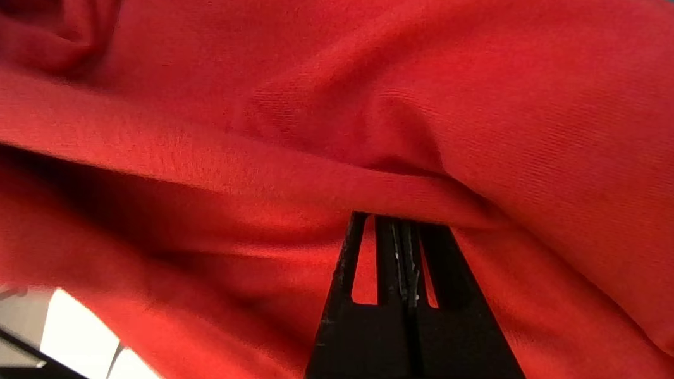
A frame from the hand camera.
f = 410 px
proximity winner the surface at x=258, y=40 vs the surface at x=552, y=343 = The surface at x=552, y=343
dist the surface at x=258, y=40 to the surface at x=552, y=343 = 13 cm
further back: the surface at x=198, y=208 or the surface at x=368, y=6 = The surface at x=198, y=208
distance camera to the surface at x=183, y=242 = 15 cm
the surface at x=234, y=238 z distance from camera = 15 cm
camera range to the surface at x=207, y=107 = 14 cm
